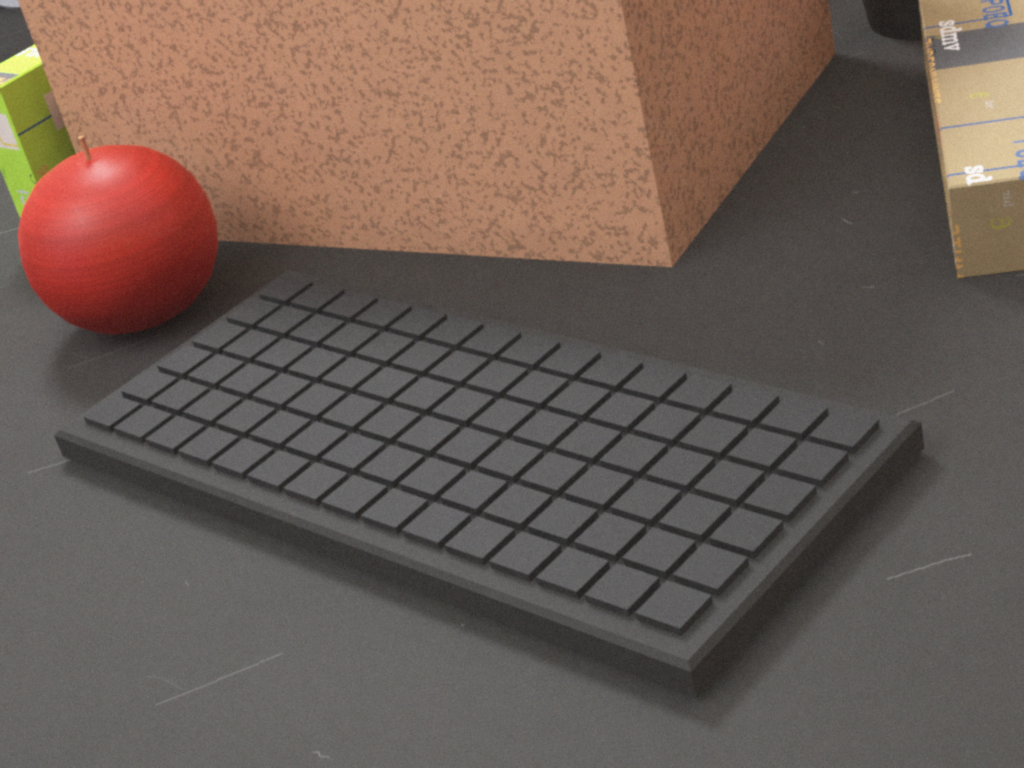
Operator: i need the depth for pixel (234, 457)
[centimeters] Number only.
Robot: 64.5
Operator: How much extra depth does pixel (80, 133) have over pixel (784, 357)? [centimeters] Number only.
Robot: 18.9
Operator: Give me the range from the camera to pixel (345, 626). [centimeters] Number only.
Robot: 57.8
